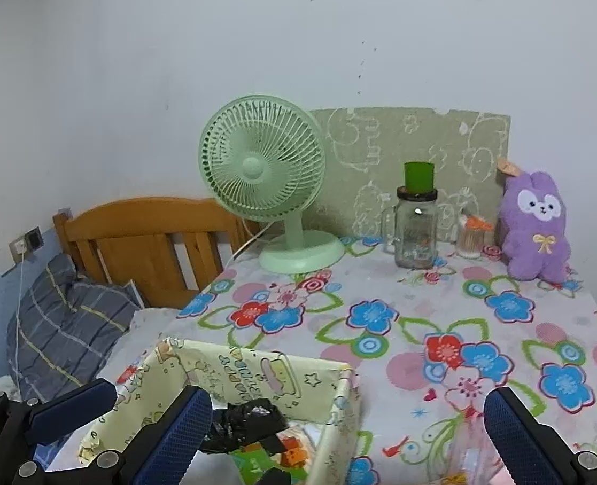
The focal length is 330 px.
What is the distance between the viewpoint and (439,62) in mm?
532

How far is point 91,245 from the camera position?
1095 millimetres

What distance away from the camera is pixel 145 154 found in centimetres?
85.7

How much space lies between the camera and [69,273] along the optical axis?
1.075 meters

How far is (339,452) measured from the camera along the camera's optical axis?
0.662ft

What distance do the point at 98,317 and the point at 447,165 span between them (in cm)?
102.1

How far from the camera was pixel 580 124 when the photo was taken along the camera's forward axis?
45.2 cm

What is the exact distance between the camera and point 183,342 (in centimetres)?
31.0

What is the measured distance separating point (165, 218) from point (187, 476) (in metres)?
0.744

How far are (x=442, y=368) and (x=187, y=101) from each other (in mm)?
795

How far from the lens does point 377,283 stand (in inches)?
21.29

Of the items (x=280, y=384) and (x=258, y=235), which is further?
(x=258, y=235)

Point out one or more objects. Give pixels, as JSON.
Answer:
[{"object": "clear pouch", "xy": [472, 458]}]

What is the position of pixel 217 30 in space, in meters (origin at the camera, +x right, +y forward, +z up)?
(-0.207, 0.649, 0.507)

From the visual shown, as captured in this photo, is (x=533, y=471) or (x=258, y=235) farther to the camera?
(x=258, y=235)

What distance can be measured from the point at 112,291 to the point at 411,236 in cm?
93.3

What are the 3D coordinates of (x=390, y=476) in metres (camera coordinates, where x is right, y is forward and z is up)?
(0.077, 0.230, -0.207)

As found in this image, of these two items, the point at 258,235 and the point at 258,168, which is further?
the point at 258,235
